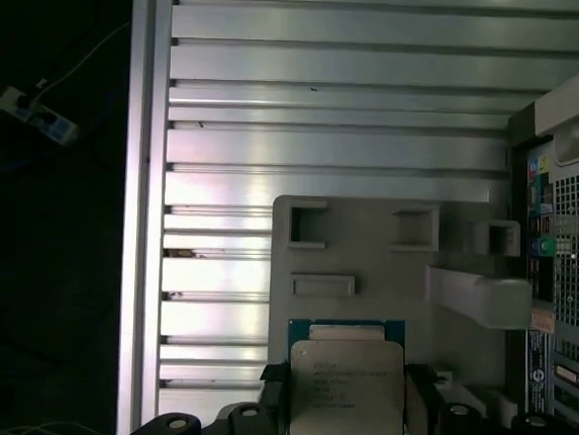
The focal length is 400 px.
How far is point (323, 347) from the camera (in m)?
0.147
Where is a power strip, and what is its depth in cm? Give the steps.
Location: (62, 131)
Opposite edges: (32, 127), (44, 106)
Apparent span = sqrt((44 - 32)^2 + (127 - 106)^2) = 24 px
Actual span: about 7.0 cm
Depth = focal length * actual span / apparent span = 400 * 7.0 / 24 = 116.7 cm
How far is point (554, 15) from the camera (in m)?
0.384
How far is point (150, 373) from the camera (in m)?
0.360
